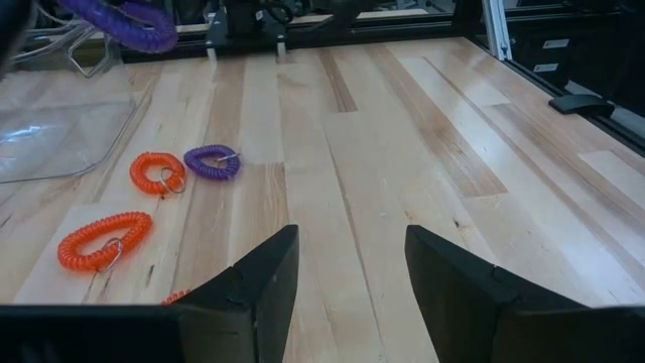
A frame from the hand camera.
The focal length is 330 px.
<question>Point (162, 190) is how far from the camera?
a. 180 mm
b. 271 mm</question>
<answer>b. 271 mm</answer>
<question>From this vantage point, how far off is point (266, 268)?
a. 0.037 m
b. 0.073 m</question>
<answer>b. 0.073 m</answer>
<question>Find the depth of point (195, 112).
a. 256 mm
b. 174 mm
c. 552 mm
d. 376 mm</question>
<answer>d. 376 mm</answer>
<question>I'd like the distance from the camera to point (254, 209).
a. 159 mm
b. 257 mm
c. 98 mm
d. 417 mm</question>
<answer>b. 257 mm</answer>
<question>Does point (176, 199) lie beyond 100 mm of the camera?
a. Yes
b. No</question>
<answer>a. Yes</answer>
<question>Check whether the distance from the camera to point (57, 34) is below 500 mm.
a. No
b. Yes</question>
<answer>b. Yes</answer>
